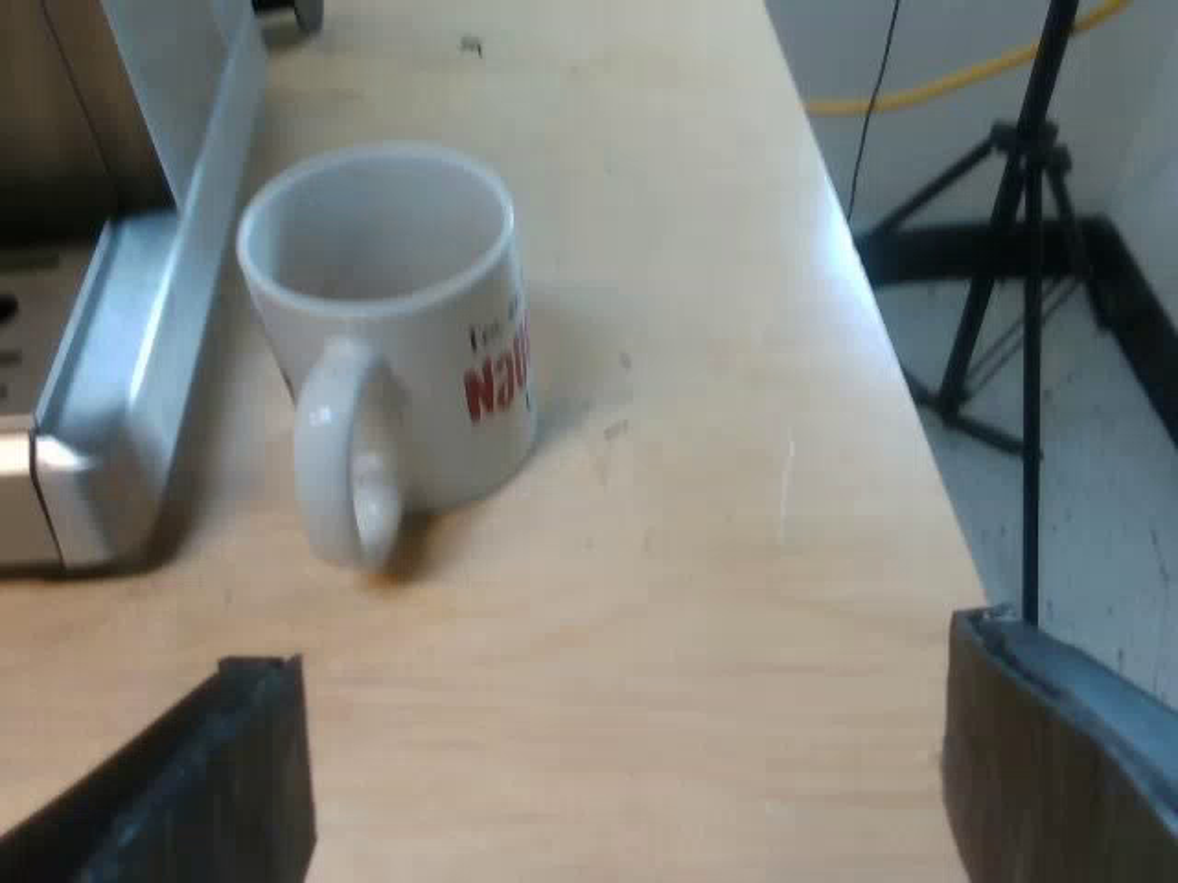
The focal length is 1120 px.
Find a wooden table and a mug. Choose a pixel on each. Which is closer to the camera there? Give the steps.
Wooden table: pixel (718, 534), depth ≈ 37.6 cm
Mug: pixel (396, 341), depth ≈ 32.0 cm
Compare the depths: 32.0 < 37.6
Closer to the camera: mug
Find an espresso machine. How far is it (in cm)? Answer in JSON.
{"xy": [111, 368], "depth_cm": 35.9}
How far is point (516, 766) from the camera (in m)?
0.321
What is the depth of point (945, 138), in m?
1.441
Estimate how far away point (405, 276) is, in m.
0.394
